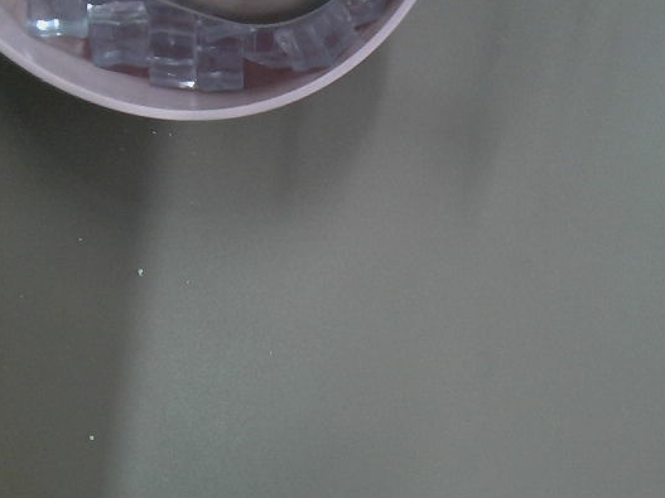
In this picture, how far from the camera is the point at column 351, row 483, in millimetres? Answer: Around 348 mm.
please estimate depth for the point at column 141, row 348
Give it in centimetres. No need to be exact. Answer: I'd say 32 cm.
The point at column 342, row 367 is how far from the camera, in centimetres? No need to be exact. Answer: Approximately 34 cm.
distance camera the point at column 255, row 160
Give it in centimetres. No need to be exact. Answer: About 31 cm.
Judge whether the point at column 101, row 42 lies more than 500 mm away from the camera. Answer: nope
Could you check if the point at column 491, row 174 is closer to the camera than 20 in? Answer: yep
